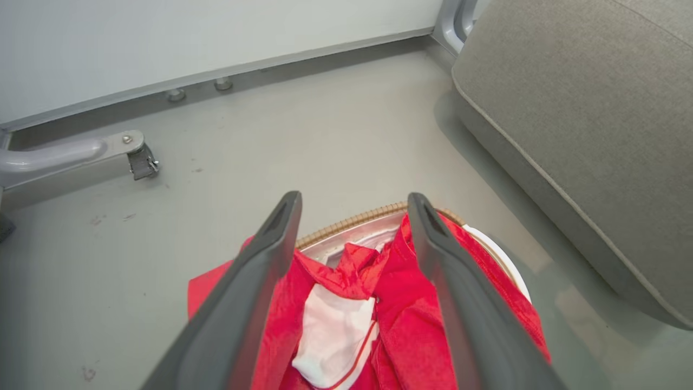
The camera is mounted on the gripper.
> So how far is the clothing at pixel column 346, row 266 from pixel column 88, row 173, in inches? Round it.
21 in
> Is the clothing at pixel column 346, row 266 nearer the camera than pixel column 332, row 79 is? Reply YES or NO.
YES
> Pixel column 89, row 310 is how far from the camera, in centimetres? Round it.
36 cm
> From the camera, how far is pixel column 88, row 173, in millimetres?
470 mm
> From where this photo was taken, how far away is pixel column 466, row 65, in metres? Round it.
0.47 m
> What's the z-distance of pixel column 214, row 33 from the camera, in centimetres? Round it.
47 cm
